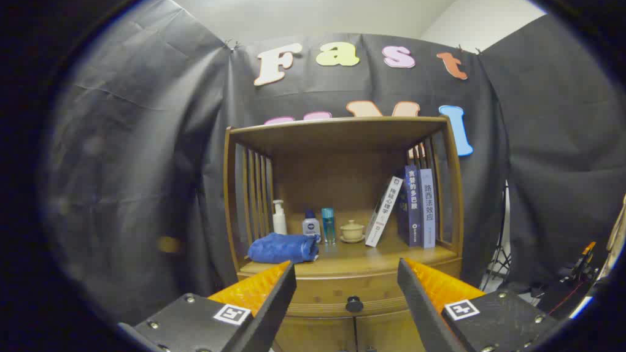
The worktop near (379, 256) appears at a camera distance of 466 mm.
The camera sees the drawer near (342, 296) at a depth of 362 mm.
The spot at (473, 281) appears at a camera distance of 745 mm.
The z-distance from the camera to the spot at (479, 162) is 748 mm.
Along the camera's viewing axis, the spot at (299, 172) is 789 mm out.
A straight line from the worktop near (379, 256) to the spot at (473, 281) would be 948 mm long.
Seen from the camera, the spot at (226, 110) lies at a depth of 933 mm.
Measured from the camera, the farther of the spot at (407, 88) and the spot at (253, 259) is the spot at (407, 88).
